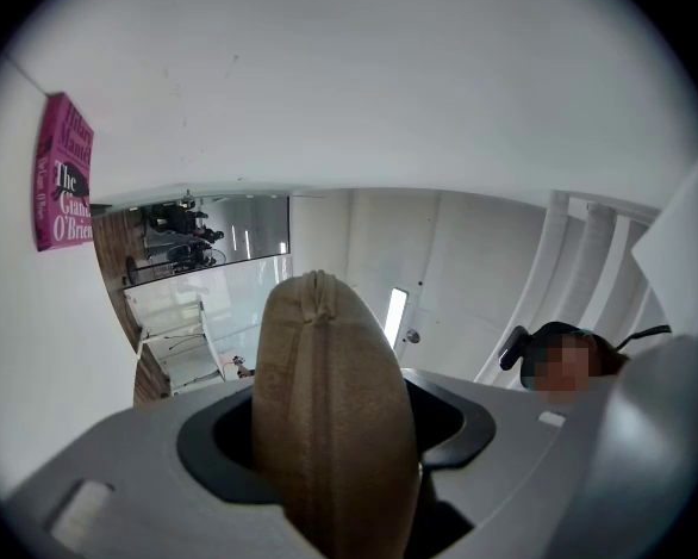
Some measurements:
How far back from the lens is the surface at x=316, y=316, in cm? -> Approximately 7.1cm.
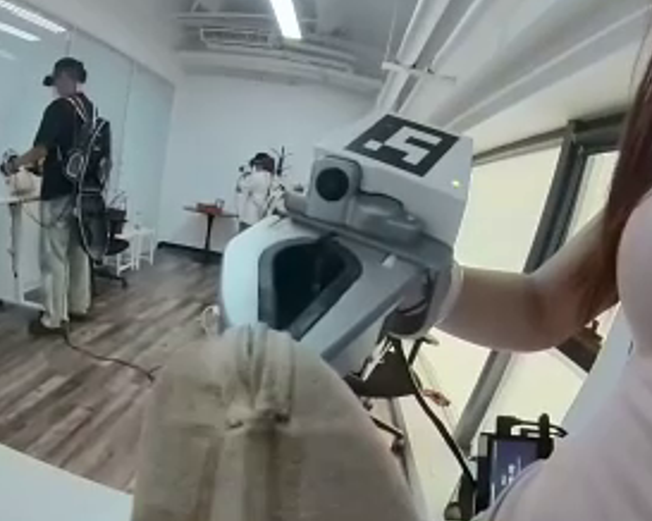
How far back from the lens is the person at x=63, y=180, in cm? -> Approximately 239.7cm.
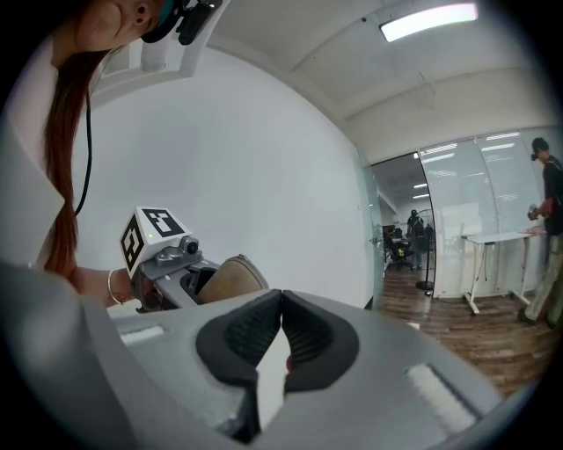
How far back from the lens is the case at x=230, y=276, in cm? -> Approximately 13.7cm.
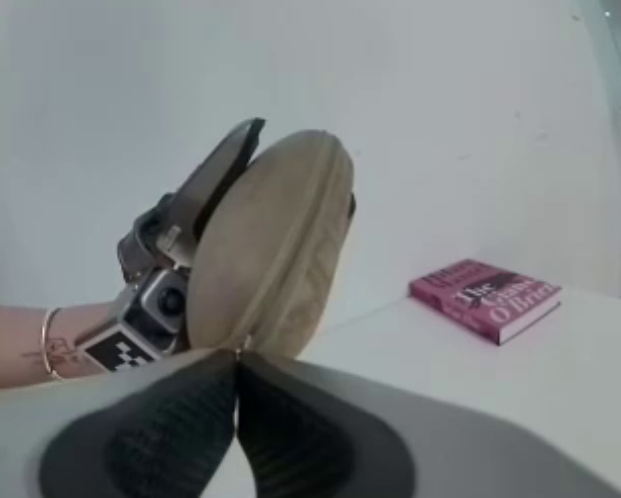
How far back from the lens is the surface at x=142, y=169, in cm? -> Approximately 42.8cm.
